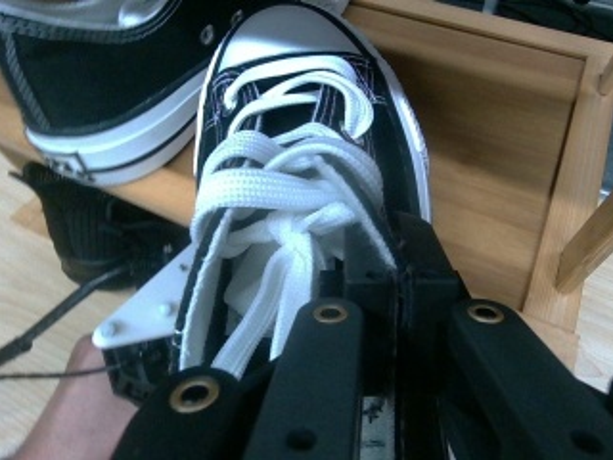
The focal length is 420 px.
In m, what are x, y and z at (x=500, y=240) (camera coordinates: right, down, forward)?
(0.087, 0.005, 0.179)

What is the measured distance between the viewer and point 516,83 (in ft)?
0.779

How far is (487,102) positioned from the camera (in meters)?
0.230

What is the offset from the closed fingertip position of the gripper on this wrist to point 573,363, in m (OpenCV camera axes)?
(0.079, 0.042, 0.032)

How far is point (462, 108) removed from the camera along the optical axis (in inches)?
9.03

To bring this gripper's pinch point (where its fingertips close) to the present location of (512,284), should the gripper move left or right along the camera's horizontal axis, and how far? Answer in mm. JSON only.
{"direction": "right", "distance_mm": 67}

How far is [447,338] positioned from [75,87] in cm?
17.2

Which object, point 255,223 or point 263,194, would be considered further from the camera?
point 255,223

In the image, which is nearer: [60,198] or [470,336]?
[470,336]

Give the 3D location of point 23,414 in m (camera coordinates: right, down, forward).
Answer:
(-0.218, 0.144, 0.341)

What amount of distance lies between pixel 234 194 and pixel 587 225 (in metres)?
0.132

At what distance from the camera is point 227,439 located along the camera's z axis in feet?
0.174

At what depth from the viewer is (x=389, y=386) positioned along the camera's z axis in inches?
3.27

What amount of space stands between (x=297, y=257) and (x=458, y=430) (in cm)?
5.7

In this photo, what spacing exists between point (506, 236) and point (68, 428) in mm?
275

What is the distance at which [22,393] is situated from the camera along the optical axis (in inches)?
13.82

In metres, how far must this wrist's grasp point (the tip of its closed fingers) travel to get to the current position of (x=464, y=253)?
0.083

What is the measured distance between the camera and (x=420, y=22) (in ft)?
0.914

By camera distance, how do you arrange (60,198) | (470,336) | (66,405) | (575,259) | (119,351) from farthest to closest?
(60,198) → (66,405) → (119,351) → (575,259) → (470,336)

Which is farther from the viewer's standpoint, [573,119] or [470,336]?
[573,119]

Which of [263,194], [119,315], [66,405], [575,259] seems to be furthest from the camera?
[66,405]

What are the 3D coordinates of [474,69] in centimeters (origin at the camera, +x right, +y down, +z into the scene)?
(10.3, -9.9, 24.7)

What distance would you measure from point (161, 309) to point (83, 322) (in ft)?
0.700

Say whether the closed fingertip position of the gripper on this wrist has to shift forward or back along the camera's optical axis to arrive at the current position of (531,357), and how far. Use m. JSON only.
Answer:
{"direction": "back", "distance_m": 0.052}

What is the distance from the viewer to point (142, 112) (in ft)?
0.631

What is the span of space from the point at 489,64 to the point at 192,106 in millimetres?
179

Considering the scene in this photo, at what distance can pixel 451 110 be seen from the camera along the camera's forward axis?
22.9cm
